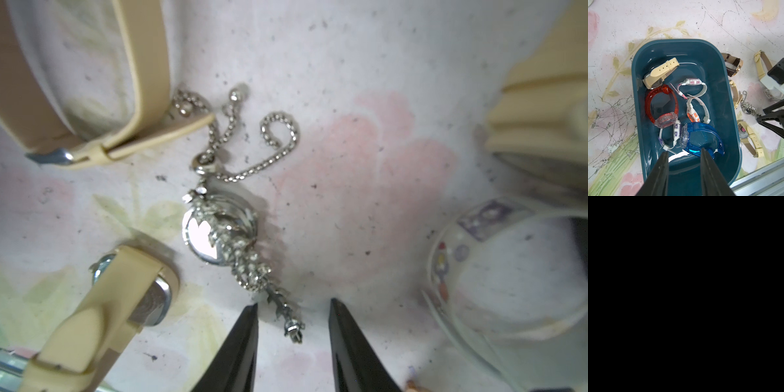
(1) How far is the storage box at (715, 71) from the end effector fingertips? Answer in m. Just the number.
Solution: 0.176
